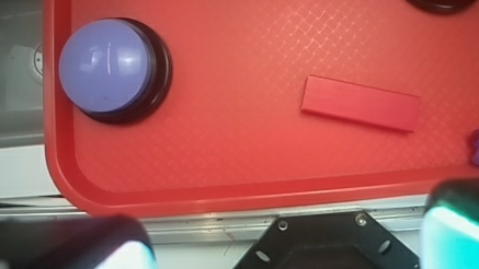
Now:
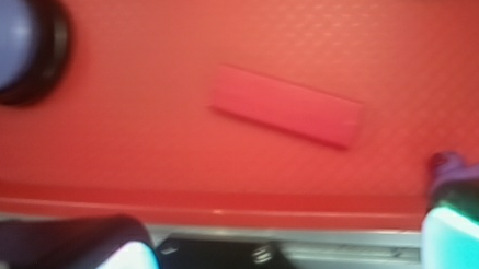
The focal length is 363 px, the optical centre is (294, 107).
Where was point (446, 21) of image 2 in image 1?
[468, 33]
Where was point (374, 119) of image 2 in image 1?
[425, 110]
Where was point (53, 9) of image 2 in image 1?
[157, 39]
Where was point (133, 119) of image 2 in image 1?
[233, 127]
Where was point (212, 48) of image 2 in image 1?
[294, 64]
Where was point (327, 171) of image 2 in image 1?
[394, 152]
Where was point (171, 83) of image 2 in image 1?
[263, 95]
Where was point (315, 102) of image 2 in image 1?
[383, 99]
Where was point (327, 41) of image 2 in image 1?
[383, 53]
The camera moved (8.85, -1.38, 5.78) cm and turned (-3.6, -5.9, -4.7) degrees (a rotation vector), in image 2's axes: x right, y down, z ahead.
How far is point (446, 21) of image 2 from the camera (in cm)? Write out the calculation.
In image 1: (468, 33)
Lens distortion: small
Without the rotation = (468, 33) rotated by (3.6, 5.9, 4.7) degrees = (526, 21)
Disparity in x = 526 - 446 = 80 px
Pixels from centre = 526 - 294 = 232 px
Depth = (focal length * move right - pixels from centre * move ahead) / disparity = (363 * 8.85 - 232 * 5.78) / 80 = (3212.55 - 1340.96) / 80 = 1871.59 / 80 = 23.4 cm
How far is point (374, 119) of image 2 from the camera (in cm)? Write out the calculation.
In image 1: (425, 110)
Lens distortion: small
Without the rotation = (425, 110) rotated by (3.6, 5.9, 4.7) degrees = (469, 100)
Disparity in x = 469 - 374 = 95 px
Pixels from centre = 469 - 294 = 175 px
Depth = (focal length * move right - pixels from centre * move ahead) / disparity = (363 * 8.85 - 175 * 5.78) / 95 = (3212.55 - 1011.5) / 95 = 2201.05 / 95 = 23.2 cm
